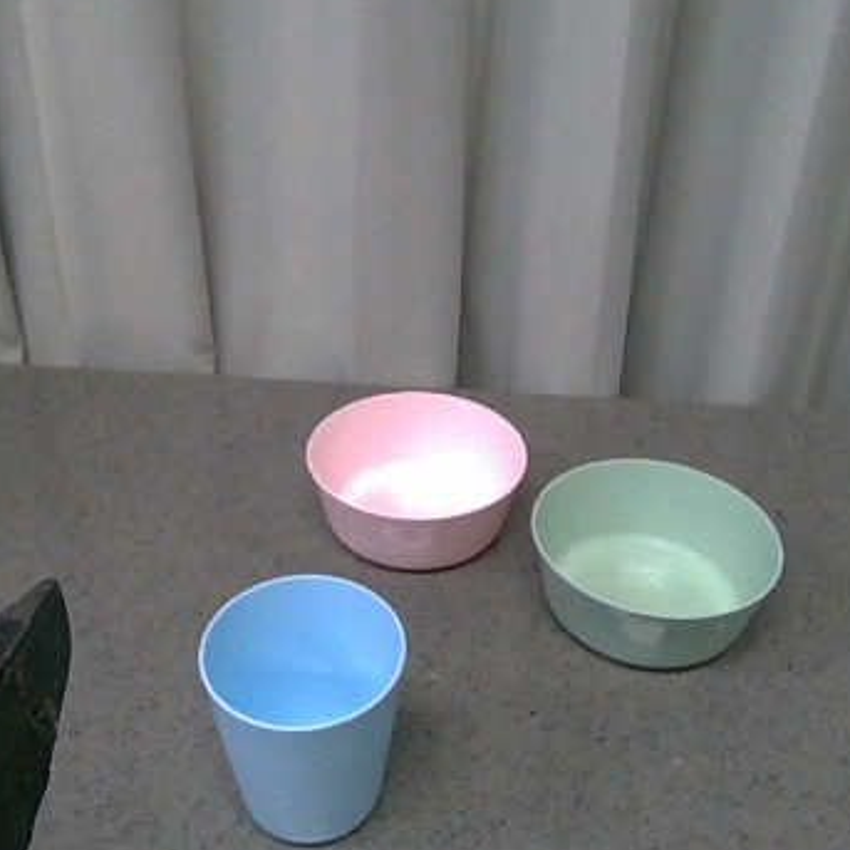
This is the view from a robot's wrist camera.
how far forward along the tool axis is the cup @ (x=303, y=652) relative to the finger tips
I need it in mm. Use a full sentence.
Along where the gripper points, the separation between its tips and the cup @ (x=303, y=652) is 223 mm.
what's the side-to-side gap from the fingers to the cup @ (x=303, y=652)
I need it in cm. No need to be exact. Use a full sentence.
The lateral move that lines the hand up with the cup @ (x=303, y=652) is 4 cm to the left.
